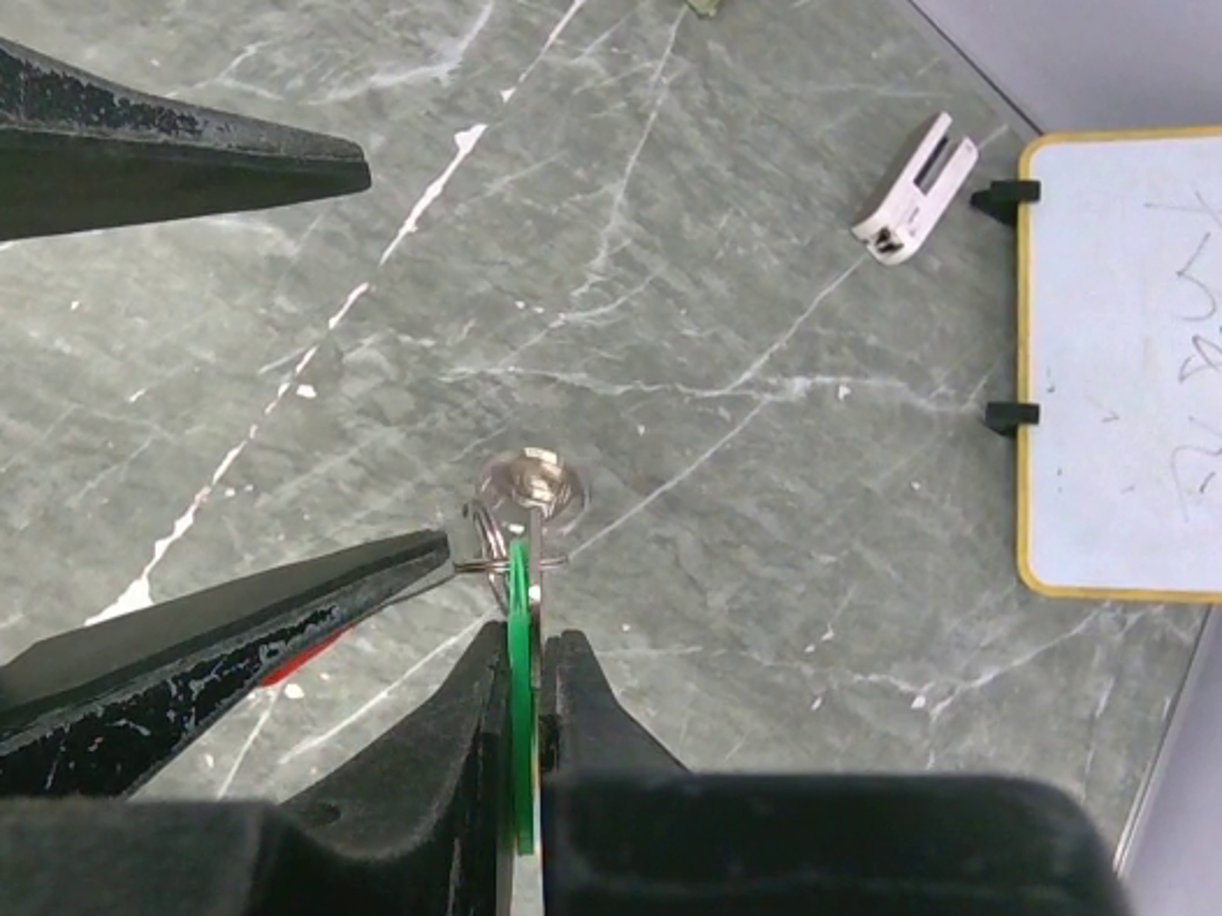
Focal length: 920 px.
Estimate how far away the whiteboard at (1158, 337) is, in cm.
58.3
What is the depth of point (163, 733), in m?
0.116
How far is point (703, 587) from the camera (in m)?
0.506
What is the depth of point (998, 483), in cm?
59.4
